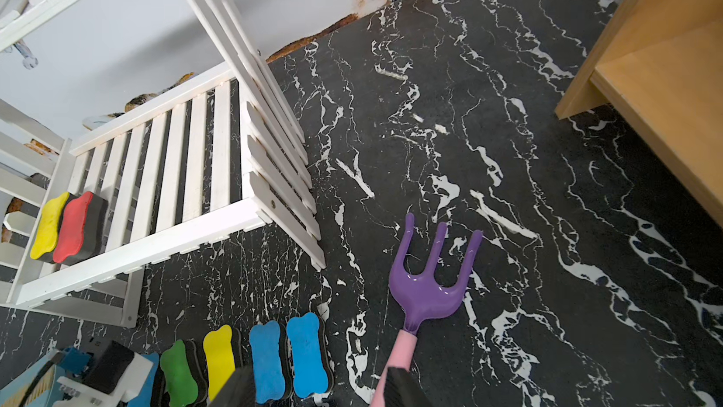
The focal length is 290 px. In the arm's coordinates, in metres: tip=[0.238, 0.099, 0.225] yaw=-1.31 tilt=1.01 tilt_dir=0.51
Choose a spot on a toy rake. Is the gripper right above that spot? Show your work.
Toy rake: at (426, 295)
Going straight down, the gripper lands at: (405, 386)
Error right in the picture: about 0.032 m
Error up in the picture: about 0.072 m
Picture right, in the arm's axes = (cos(yaw), sin(yaw)) = (cos(-1.31), sin(-1.31)) = (0.258, -0.966)
Picture up, in the arm's axes = (-sin(yaw), cos(yaw)) = (0.966, 0.258)
Move = error right * picture right + error up * picture up = 0.032 * (0.258, -0.966) + 0.072 * (0.966, 0.258) = (0.078, -0.012) m
Goal = tip + move = (0.238, 0.099) + (0.078, -0.012) = (0.316, 0.087) m
Length of the move = sqrt(0.078^2 + (-0.012)^2) = 0.079 m
Lined up (within 0.02 m)? 0.079 >= 0.02, so no
